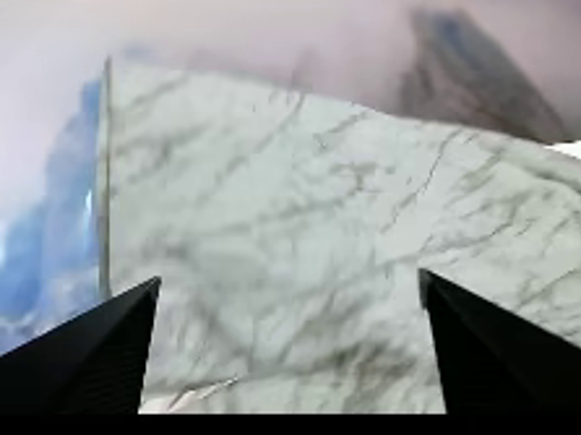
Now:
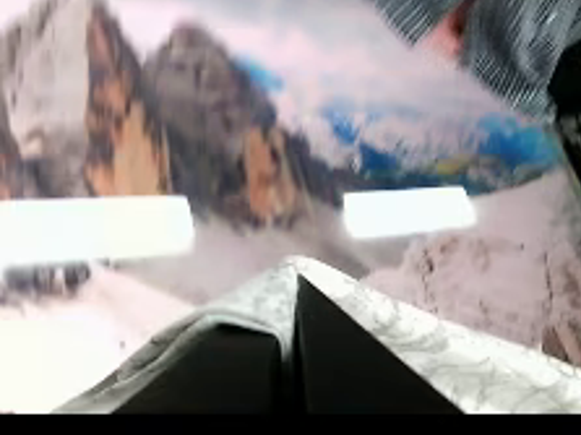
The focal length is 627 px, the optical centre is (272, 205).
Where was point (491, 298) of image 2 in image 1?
out of view
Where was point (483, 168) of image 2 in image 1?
out of view
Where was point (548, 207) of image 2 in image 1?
out of view
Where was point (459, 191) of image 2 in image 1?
out of view
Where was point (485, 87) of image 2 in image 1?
out of view
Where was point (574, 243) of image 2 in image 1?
out of view
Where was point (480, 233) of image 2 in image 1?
out of view
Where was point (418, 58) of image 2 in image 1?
out of view
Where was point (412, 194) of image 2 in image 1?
out of view
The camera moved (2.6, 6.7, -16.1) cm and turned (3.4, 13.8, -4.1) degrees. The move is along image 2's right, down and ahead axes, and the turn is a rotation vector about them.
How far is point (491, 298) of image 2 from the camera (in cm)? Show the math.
In image 1: out of view, so can't triangulate
Depth by eye ≈ 85.7 cm
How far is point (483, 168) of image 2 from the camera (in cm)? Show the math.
In image 1: out of view, so can't triangulate
Depth by eye ≈ 95.2 cm
